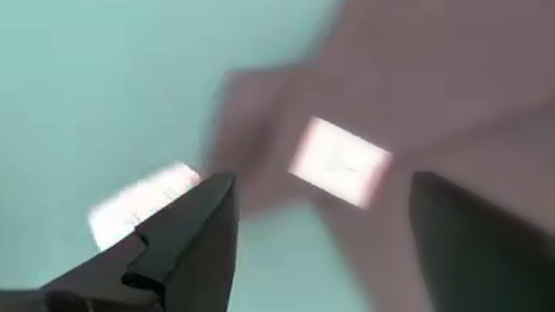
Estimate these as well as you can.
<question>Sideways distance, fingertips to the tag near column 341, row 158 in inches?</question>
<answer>0.8 inches to the right</answer>
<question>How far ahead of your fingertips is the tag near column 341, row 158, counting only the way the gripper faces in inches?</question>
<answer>4.3 inches</answer>
